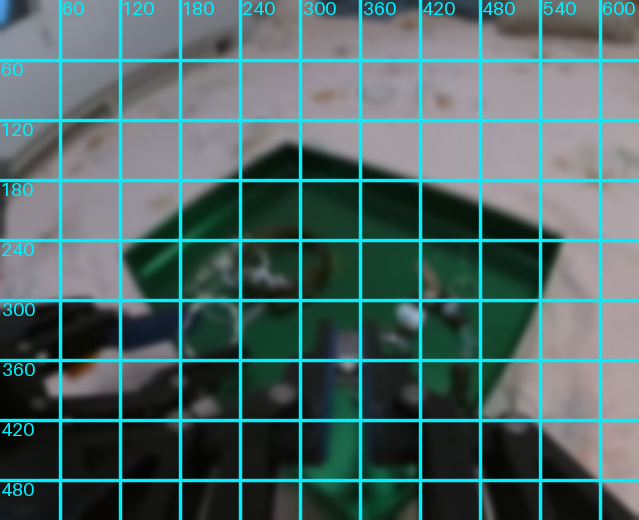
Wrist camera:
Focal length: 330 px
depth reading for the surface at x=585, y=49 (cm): 59.9
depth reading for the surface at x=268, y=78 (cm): 74.0
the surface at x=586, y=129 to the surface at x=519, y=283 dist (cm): 31.5
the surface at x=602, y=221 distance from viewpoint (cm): 21.2
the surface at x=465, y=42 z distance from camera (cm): 72.1
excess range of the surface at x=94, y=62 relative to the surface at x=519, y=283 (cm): 83.1
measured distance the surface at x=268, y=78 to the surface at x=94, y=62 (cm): 103.2
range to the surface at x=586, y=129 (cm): 31.7
